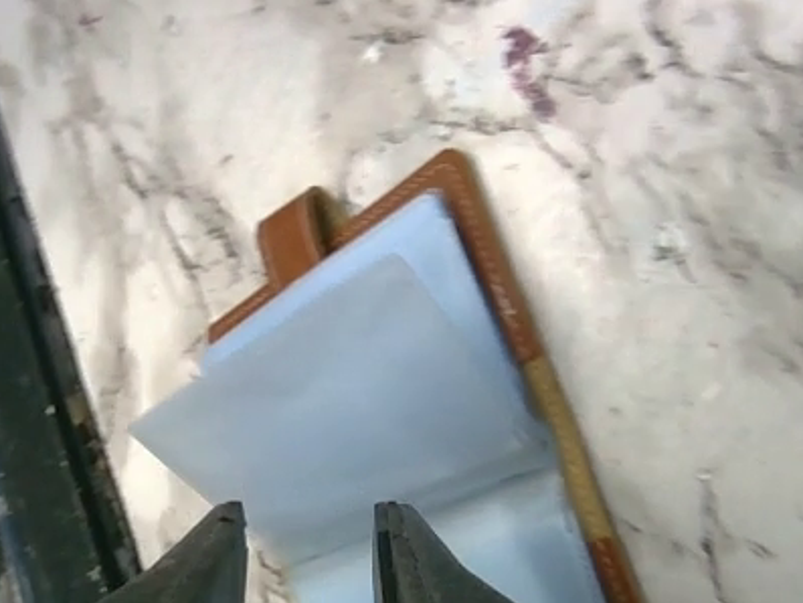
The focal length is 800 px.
Horizontally, the holder at 508,304 is offset from the gripper to the right.
For the fingertips to be even with the holder at 508,304, the arm must advance 5.9 cm.
